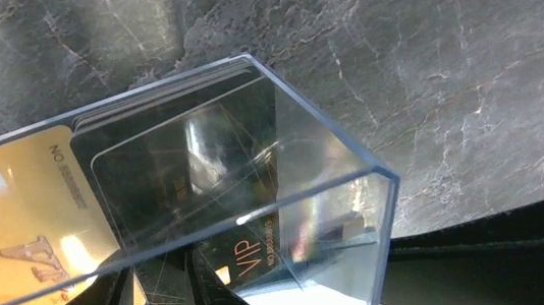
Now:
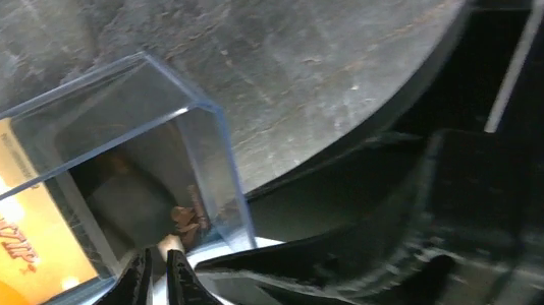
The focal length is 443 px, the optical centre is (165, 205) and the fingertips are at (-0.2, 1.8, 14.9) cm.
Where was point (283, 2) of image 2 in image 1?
[426, 1]
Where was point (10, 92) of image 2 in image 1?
[63, 97]
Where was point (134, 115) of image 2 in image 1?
[222, 132]
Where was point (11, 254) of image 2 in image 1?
[42, 282]
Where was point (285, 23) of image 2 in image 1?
[420, 29]
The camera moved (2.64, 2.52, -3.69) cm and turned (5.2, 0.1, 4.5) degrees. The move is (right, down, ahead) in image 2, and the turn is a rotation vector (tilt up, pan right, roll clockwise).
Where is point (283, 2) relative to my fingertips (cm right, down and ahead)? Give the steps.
Match in image 1: (426, 1)
Lens distortion: small
With the camera's turn undone = (426, 1) rotated by (-5.2, -0.1, -4.5) degrees = (400, 29)
Disparity in x = 400 - 283 = 117 px
Pixels from centre = 400 - 165 = 235 px
Depth = (focal length * move right - pixels from centre * move ahead) / disparity = (443 * 2.64 - 235 * (-3.69)) / 117 = (1169.52 - (-867.15)) / 117 = 2036.67 / 117 = 17.4 cm
Right of the camera = (x - centre x) * depth / focal length = (283 - 165) * 17.4 / 443 = 4.6 cm
Down from the camera = (y - centre y) * depth / focal length = (2 - 205) * 17.4 / 443 = -8.0 cm
From the fingertips = (right, down, depth) - fingertips = (4.6, -8.0, 17.4) - (-0.2, 1.8, 14.9) = (4.8, -9.8, 2.5) cm
If I closed now, would that point be between the fingertips? no
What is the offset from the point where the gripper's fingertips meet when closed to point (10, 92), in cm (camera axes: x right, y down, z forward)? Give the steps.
Match in image 1: (63, 97)
Lens distortion: small
With the camera's turn undone = (63, 97) rotated by (-5.2, -0.1, -4.5) degrees = (57, 147)
Disparity in y = 147 - 92 = 55 px
Pixels from centre = 147 - 205 = -58 px
Depth = (focal length * move down - pixels from centre * move ahead) / disparity = (443 * 2.52 - (-58) * (-3.69)) / 55 = (1116.36 - 214.02) / 55 = 902.34 / 55 = 16.4 cm
Right of the camera = (x - centre x) * depth / focal length = (10 - 165) * 16.4 / 443 = -5.7 cm
Down from the camera = (y - centre y) * depth / focal length = (92 - 205) * 16.4 / 443 = -4.2 cm
From the fingertips = (right, down, depth) - fingertips = (-5.7, -4.2, 16.4) - (-0.2, 1.8, 14.9) = (-5.5, -6.0, 1.5) cm
If I closed now, would that point be between the fingertips? no
